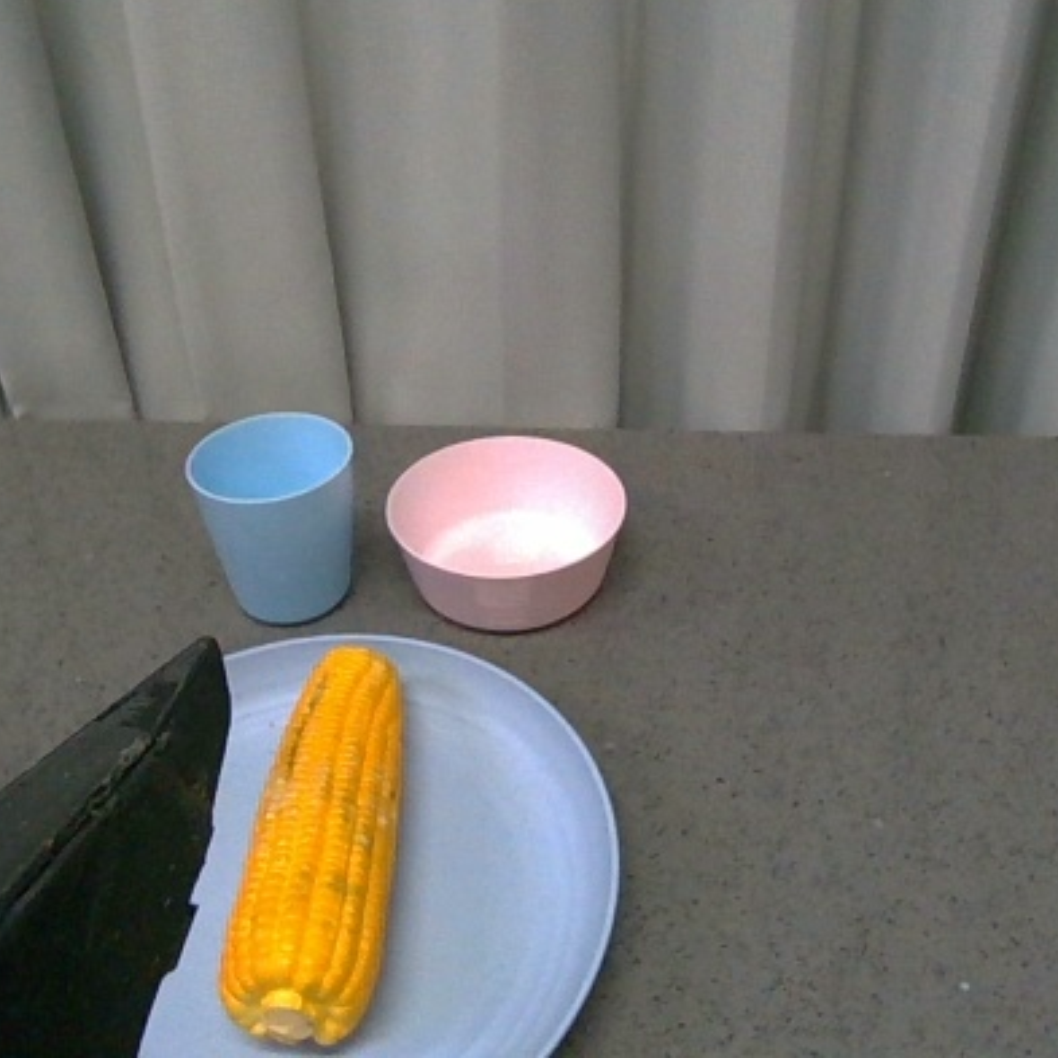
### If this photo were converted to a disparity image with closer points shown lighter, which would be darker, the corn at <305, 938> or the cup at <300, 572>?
the cup

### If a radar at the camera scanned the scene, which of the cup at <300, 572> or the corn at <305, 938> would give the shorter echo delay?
the corn

